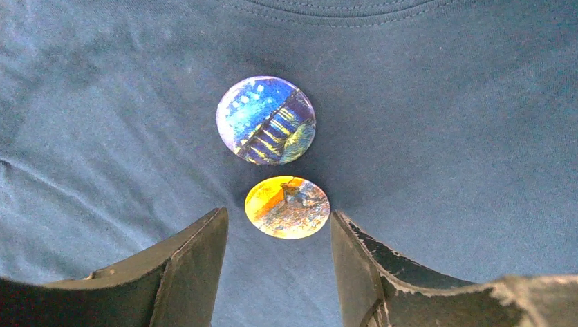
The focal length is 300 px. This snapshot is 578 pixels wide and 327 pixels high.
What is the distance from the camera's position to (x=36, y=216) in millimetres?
180

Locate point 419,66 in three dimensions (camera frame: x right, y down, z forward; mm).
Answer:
(52, -39, 118)

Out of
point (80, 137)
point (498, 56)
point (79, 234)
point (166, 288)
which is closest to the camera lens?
point (166, 288)

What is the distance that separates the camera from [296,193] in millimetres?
146

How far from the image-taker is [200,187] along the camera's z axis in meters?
0.158

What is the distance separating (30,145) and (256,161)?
119 mm

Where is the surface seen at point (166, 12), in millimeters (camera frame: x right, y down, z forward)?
(-48, -59, 118)

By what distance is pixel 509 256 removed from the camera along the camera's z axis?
0.162 m

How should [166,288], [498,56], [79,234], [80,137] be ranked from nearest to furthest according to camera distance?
[166,288]
[498,56]
[80,137]
[79,234]

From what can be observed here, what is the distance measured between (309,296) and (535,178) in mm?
142

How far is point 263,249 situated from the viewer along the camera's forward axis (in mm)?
176

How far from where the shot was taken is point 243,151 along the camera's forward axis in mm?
142

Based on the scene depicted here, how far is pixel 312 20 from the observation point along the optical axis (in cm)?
11.4

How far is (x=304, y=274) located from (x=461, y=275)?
0.303 feet

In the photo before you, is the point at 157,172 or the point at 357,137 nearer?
the point at 357,137

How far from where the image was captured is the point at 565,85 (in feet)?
0.380

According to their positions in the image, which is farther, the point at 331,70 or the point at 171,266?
the point at 331,70

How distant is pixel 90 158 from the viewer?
15.6 centimetres

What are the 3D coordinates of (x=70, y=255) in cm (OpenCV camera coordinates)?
(-14.3, 6.0, 19.5)

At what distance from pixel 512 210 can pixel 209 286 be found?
0.489ft

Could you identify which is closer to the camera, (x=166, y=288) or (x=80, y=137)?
(x=166, y=288)

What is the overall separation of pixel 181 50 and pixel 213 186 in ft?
0.221

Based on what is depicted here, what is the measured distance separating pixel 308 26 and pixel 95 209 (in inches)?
6.09
